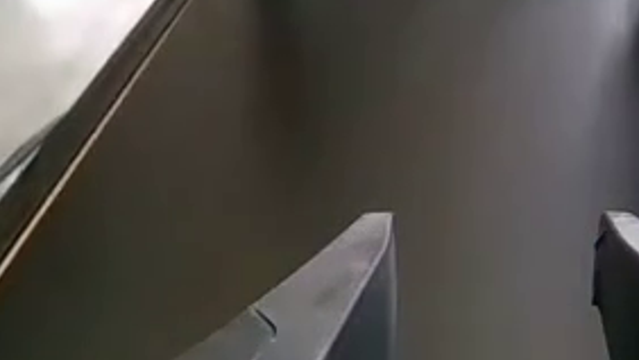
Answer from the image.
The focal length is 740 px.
Q1. Estimate depth: pixel x=23, y=349. I need it in millimetres. Answer in a sentence.
A1. From the viewpoint of this photo, pixel x=23, y=349 is 312 millimetres away.

Q2. Of pixel x=137, y=347 and pixel x=198, y=84, which sits deeper in the scene? Answer in a sentence.
A2. Comparing pixel x=198, y=84 and pixel x=137, y=347, the more distant object is pixel x=198, y=84.

Q3. Please compute the straight-line distance between pixel x=50, y=281 and pixel x=84, y=293. I need it in millimetres. Answer in a sentence.
A3. The vector from pixel x=50, y=281 to pixel x=84, y=293 has a length of 18 millimetres.

